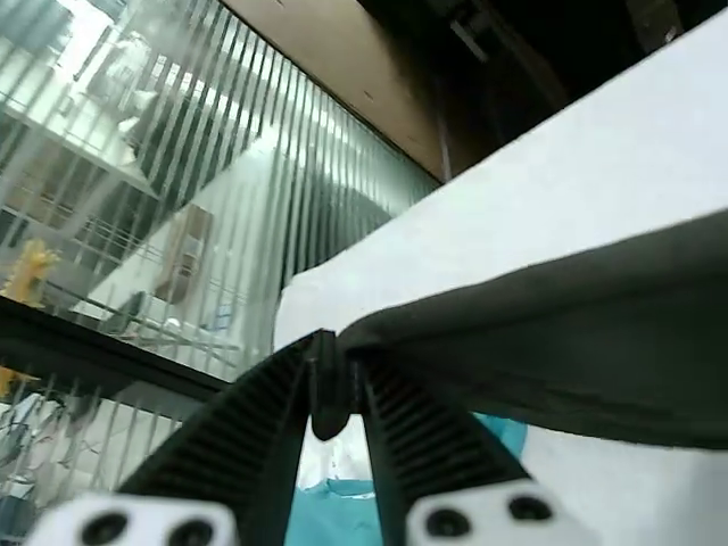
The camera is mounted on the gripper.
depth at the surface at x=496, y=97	1.92 m.
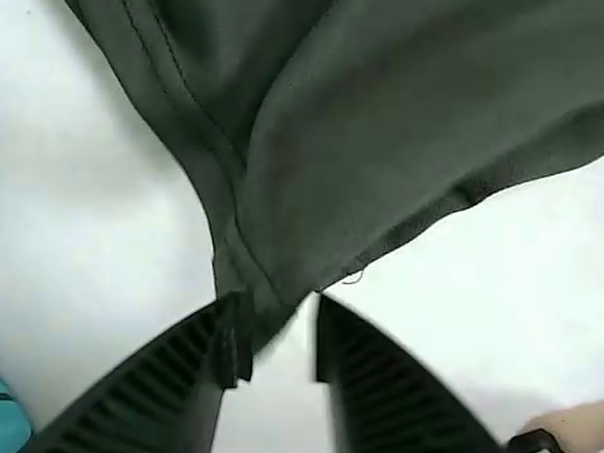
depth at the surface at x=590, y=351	0.24 m.
